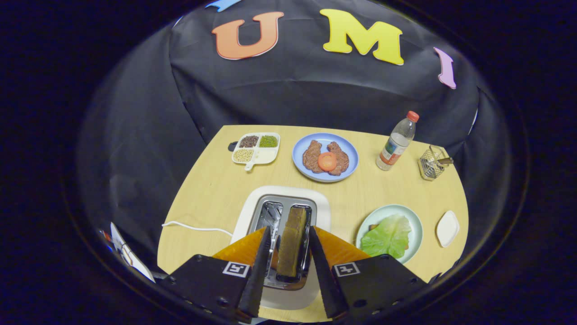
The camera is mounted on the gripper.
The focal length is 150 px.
What's the z-distance of the wooden table near [212, 189] from the camera? In cm, please. Return JSON.
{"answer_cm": 38.8}
What's the z-distance of the toaster near [281, 212] from the camera? In cm, please. Return JSON.
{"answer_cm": 18.1}
What's the z-distance of the point at [207, 242] from the camera? In cm, please. Return JSON.
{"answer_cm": 27.3}
What's the z-distance of the leafy greens near [388, 234] from the camera? In cm, please. Return JSON.
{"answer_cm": 24.6}
What's the z-distance of the point at [192, 231] from the camera? In cm, please. Return JSON.
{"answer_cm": 28.9}
What's the z-distance of the point at [225, 142] from the camera? In cm, please. Return JSON.
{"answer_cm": 52.7}
Checking: how far is the point at [370, 131] from my camera right now? In cm, please. Return JSON.
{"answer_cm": 65.9}
For the point at [238, 96] and the point at [299, 62], which is farther from the camera? Return JSON.
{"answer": "point at [238, 96]"}
